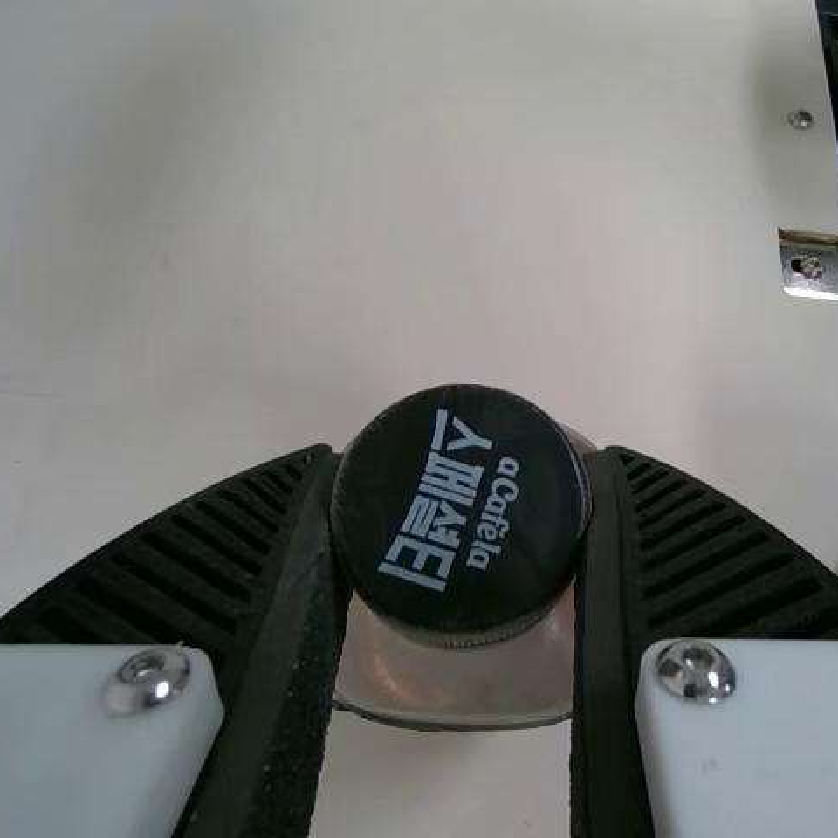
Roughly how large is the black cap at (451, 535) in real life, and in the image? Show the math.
Real size ≈ 4.2 cm
Opposite edges: (424, 640), (491, 388)
Apparent size = √((491 − 424)² + (640 − 388)²) = 261 px
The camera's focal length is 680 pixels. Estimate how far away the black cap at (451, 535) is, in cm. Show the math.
Depth = focal length × real size ÷ apparent size = 680 × 4.2 ÷ 261 = 10.9 cm
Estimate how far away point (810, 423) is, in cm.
30.0
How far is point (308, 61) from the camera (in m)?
0.35
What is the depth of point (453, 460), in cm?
11.0
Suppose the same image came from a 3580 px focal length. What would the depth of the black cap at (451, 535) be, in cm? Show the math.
Depth = focal length × real size ÷ apparent size = 3580 × 4.2 ÷ 261 = 57.6 cm
